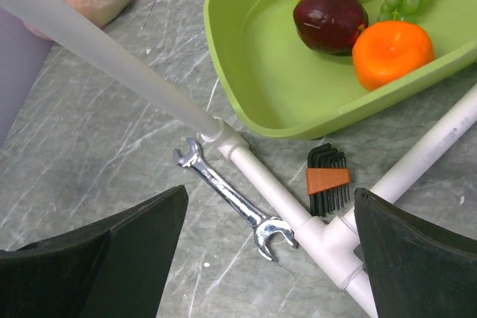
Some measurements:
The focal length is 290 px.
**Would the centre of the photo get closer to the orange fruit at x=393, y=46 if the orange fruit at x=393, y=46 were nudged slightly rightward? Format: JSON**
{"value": "no"}

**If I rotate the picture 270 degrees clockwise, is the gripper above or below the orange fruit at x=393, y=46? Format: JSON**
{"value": "below"}

